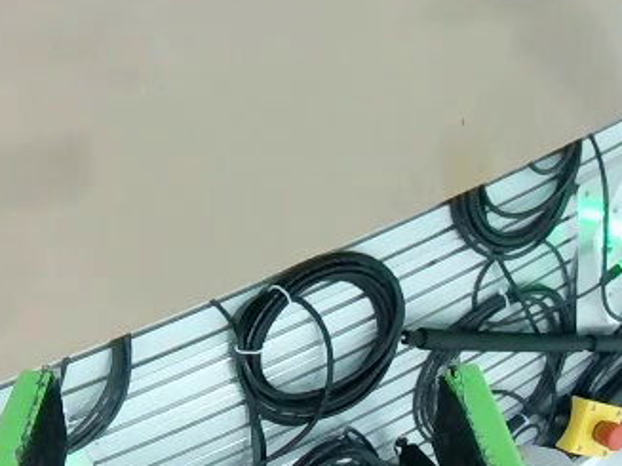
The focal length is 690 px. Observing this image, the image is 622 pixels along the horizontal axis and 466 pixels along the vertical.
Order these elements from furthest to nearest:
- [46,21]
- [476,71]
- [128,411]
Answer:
[128,411] → [476,71] → [46,21]

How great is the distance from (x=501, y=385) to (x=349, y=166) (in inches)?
19.36

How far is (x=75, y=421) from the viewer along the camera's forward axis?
22.72 inches

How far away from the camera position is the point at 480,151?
487mm

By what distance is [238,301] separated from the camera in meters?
0.610

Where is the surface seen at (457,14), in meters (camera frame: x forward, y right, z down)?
(0.437, 0.100, -0.144)

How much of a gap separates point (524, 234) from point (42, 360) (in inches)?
20.60

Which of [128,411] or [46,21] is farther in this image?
[128,411]

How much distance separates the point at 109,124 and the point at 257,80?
0.296ft

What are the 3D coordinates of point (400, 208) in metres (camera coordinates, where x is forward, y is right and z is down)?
(0.474, 0.062, -0.017)

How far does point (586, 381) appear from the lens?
897 mm

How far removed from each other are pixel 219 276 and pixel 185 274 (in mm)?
23

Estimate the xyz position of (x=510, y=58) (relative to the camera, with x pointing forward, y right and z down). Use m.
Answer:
(0.470, 0.146, -0.123)

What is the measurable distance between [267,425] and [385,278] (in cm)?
18.8

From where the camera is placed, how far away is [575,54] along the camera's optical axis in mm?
497

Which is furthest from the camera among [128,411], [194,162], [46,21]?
[128,411]

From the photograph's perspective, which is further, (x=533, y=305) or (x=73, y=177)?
(x=533, y=305)

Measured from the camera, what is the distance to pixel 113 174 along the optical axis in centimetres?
37.6

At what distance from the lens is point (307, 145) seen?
42.4 centimetres

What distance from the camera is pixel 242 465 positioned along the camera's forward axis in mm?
683

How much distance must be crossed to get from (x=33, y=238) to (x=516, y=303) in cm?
56.6

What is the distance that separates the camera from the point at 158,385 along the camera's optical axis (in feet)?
2.002

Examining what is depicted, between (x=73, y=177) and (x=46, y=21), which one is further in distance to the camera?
(x=73, y=177)
